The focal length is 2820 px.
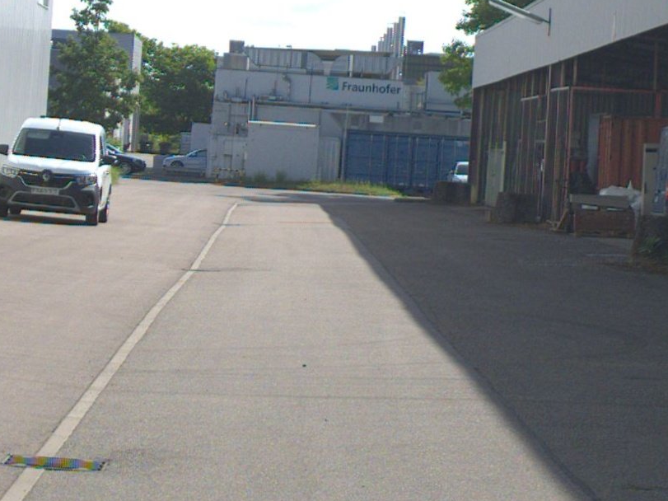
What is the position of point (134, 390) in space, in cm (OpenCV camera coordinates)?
(-127, 89, 1801)

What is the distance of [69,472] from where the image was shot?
13578 mm

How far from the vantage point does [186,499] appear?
12.5 metres

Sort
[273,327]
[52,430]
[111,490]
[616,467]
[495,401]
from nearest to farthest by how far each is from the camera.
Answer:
[111,490], [616,467], [52,430], [495,401], [273,327]

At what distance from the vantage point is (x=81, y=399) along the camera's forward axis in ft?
56.2

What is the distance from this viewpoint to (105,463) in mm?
14045

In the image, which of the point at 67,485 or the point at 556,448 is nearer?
the point at 67,485

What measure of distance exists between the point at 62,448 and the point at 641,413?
4.29 m

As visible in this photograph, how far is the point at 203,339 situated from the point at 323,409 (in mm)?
5996

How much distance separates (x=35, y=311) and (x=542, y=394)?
692cm

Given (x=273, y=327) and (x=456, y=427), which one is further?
(x=273, y=327)

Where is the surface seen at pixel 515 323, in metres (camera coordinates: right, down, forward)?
(1.70, 0.68, 26.77)

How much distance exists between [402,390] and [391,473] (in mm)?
4714

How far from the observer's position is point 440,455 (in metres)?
14.5

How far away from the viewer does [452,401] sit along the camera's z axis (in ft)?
57.8

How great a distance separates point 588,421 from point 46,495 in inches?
190

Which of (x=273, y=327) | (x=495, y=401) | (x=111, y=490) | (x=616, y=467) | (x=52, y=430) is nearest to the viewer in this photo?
(x=111, y=490)

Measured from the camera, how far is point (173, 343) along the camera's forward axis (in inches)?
876

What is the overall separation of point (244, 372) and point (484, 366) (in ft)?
6.99

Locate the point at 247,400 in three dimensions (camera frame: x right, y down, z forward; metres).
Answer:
(-0.53, 0.92, 17.54)

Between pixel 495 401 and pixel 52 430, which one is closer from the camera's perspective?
pixel 52 430

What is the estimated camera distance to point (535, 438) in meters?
15.4

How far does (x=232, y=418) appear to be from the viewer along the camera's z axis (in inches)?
644
